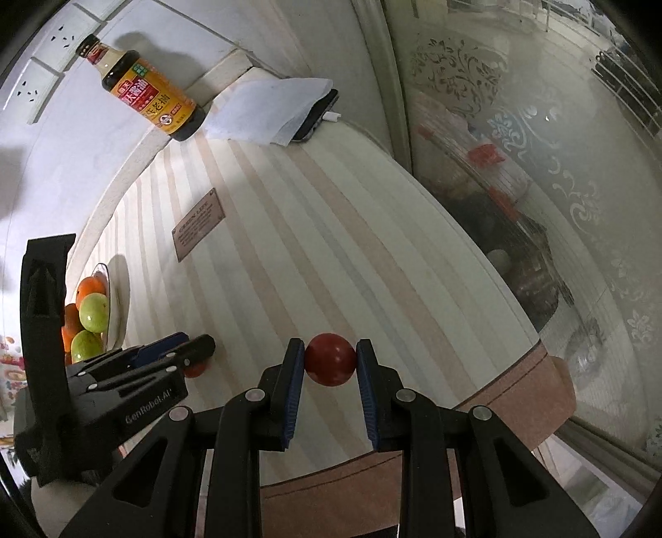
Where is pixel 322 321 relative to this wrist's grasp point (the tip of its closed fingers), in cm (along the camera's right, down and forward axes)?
(-0.6, -0.9, 4.3)

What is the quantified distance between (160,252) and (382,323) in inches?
10.05

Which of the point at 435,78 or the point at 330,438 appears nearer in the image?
the point at 330,438

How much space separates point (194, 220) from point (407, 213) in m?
0.209

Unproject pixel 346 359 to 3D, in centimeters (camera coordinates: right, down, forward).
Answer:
(0.8, 3.5, 10.9)

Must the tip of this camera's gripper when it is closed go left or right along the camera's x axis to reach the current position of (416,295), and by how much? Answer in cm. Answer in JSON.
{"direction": "right", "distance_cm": 5.4}

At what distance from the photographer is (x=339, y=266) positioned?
176 mm

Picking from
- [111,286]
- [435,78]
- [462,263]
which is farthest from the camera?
[111,286]

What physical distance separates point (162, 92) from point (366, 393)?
0.380 m

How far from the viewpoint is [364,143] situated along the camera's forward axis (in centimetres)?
18.8

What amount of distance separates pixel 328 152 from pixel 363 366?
0.177 metres

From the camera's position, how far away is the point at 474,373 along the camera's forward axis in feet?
0.439

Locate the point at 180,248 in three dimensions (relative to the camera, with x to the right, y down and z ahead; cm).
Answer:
(-15.7, -3.5, 23.7)

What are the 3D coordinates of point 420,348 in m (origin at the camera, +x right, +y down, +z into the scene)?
(0.057, 0.042, 0.148)

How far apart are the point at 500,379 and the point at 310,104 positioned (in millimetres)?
269

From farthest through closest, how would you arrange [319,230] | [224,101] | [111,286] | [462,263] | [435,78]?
[224,101] → [111,286] → [435,78] → [319,230] → [462,263]

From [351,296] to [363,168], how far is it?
0.326 feet

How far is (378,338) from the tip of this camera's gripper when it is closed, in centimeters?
4.2

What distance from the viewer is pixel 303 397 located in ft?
0.545

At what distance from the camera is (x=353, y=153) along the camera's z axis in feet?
0.623

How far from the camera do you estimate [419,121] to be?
315 mm

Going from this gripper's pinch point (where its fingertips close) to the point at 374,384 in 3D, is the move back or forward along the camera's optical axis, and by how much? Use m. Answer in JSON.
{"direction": "back", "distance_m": 0.048}

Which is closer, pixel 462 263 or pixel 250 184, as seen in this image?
pixel 462 263

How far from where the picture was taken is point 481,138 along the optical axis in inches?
8.83

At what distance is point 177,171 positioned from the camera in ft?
0.902

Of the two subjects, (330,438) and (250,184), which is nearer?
(330,438)

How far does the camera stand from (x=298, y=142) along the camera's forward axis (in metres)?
0.211
